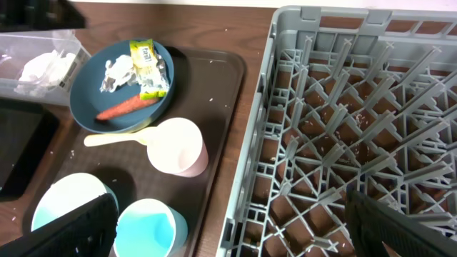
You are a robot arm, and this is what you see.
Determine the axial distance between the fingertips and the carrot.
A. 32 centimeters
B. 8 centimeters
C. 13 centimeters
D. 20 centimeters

A. 32 centimeters

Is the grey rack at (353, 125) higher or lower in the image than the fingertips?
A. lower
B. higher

B. higher

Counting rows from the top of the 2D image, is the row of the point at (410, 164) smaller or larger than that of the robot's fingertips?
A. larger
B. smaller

B. smaller

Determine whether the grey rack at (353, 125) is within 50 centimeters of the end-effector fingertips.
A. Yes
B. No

A. Yes

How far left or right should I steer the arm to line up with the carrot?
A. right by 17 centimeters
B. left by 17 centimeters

B. left by 17 centimeters

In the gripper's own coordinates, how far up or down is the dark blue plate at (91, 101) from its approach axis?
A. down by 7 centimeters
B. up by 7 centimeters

A. down by 7 centimeters

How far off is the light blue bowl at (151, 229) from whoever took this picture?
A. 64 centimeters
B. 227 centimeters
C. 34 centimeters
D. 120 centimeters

C. 34 centimeters

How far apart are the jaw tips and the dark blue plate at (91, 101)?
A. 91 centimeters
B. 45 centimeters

B. 45 centimeters

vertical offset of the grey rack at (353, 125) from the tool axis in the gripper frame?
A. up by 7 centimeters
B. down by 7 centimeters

B. down by 7 centimeters

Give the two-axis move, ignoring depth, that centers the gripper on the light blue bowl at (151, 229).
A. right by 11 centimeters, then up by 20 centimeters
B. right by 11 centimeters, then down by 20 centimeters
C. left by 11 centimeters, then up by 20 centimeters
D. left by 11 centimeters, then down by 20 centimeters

D. left by 11 centimeters, then down by 20 centimeters

